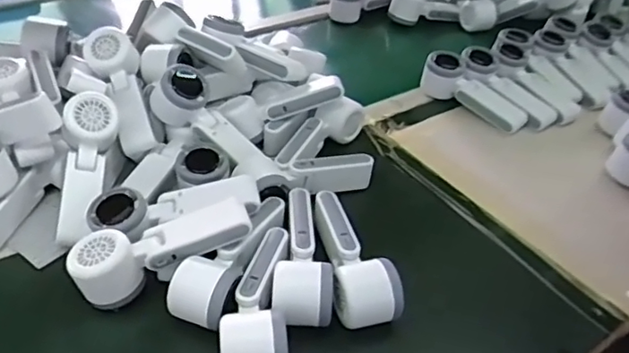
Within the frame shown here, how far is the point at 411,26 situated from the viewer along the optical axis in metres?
1.089

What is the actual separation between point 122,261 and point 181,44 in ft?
1.075

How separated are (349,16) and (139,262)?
72.5 cm

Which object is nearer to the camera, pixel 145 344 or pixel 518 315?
pixel 145 344

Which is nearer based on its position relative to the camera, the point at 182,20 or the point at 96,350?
the point at 96,350

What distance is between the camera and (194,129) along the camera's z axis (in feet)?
2.225

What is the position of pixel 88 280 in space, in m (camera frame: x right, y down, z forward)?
(-0.199, 0.092, 0.506)

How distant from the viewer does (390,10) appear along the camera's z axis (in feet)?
3.545

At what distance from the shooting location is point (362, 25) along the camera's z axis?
1110mm

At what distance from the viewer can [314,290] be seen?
51.3cm

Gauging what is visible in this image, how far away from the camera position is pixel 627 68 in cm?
91.4

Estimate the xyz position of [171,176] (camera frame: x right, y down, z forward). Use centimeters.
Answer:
(-16.3, 0.1, 65.5)

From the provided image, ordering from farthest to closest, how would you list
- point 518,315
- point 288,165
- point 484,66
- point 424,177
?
point 484,66, point 424,177, point 288,165, point 518,315

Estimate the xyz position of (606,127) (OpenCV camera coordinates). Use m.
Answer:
(0.410, -0.069, 0.807)

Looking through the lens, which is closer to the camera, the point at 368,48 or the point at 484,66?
the point at 484,66

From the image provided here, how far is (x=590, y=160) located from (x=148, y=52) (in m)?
0.590

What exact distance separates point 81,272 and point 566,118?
26.83 inches

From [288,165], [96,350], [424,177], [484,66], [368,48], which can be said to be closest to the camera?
[96,350]

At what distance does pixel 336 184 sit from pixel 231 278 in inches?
8.28

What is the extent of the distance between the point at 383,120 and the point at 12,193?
0.475m

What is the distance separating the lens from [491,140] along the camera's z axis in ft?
2.581

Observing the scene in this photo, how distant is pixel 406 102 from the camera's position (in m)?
0.851

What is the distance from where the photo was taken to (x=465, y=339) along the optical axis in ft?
2.113
